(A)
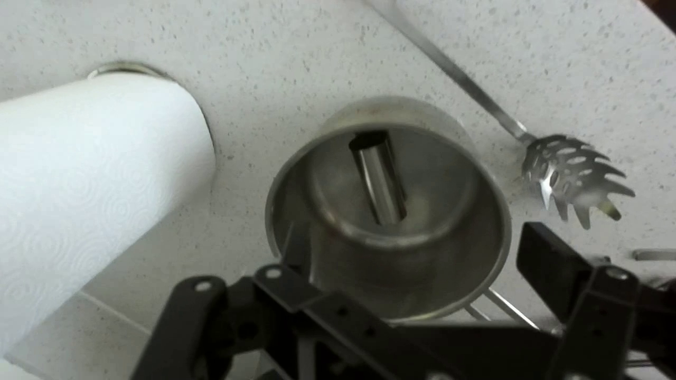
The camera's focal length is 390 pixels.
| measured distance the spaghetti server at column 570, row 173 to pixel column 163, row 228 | 411 mm |
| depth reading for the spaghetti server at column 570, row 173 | 315 mm |
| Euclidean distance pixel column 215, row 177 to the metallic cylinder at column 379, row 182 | 172 mm |
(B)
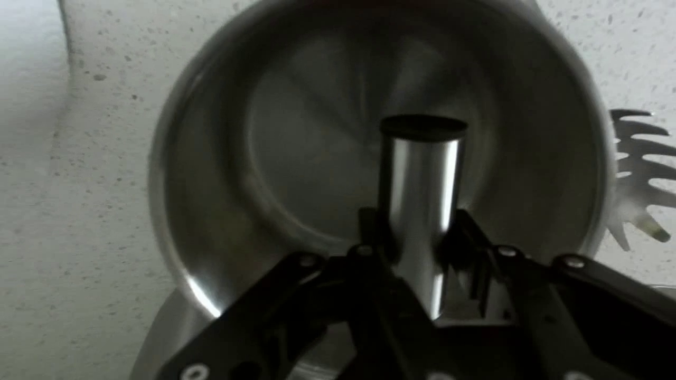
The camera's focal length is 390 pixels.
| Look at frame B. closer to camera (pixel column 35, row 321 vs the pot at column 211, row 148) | the pot at column 211, row 148 |
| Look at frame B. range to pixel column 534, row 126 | 177 mm |
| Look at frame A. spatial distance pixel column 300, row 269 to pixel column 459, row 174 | 253 mm |
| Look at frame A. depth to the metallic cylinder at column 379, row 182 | 334 mm |
